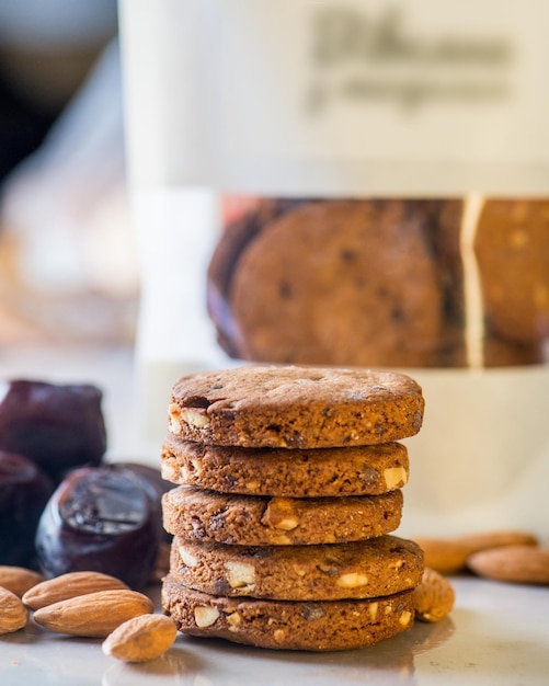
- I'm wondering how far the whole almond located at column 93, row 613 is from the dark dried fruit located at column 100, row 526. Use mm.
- around 41 mm
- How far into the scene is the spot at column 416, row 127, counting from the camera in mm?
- around 428 mm
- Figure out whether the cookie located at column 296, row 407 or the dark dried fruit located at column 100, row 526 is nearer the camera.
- the cookie
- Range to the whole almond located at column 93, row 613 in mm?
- around 331 mm
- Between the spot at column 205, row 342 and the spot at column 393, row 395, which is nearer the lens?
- the spot at column 393, row 395
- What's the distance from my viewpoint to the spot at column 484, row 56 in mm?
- around 426 mm
